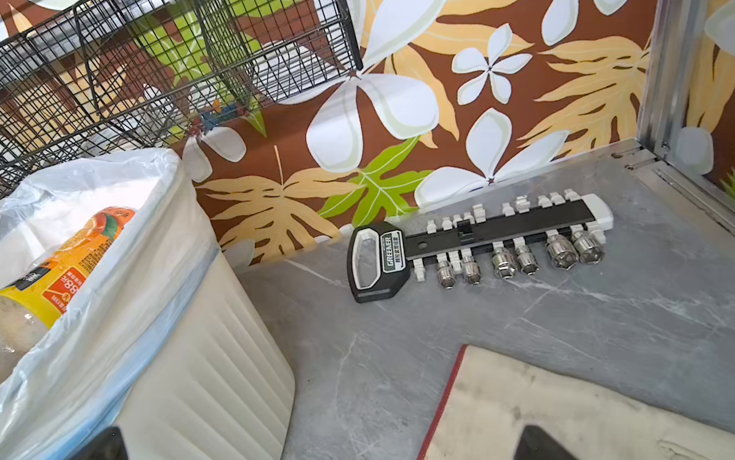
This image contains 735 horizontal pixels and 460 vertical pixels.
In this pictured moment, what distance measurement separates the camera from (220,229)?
0.611m

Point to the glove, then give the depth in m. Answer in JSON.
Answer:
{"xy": [541, 392], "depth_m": 0.372}

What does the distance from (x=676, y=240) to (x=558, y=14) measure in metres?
0.274

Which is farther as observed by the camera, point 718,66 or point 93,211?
point 718,66

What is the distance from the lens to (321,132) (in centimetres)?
53.7

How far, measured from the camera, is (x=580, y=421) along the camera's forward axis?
34.8 centimetres

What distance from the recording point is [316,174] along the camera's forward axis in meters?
0.577

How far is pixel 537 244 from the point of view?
1.669 feet

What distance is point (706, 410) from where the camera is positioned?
35.3cm

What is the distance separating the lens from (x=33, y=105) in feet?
1.451

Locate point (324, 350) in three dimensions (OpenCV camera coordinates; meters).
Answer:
(-0.057, 0.141, 0.480)

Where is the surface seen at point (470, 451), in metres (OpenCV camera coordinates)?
(0.088, 0.185, 0.360)

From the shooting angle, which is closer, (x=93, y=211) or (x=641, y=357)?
(x=93, y=211)

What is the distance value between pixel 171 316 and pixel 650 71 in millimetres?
636

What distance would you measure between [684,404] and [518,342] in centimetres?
12.9

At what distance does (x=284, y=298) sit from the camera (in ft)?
1.839

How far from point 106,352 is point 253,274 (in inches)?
16.37

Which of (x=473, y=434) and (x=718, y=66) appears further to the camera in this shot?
(x=718, y=66)
